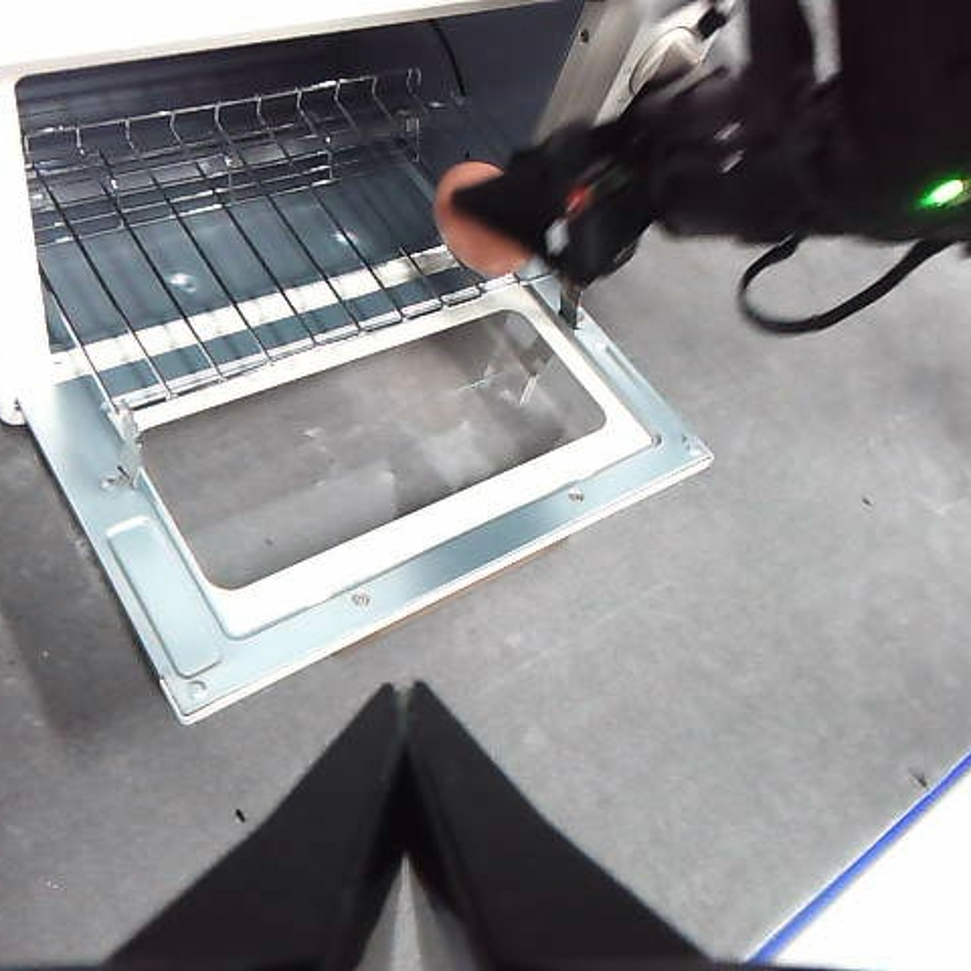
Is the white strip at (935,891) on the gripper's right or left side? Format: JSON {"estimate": "right"}
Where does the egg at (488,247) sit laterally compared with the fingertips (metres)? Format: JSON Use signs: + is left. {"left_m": -0.038}
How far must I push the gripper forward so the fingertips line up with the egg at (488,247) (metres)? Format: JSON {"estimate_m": 0.338}
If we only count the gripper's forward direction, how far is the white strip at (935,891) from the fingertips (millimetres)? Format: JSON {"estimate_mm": 217}
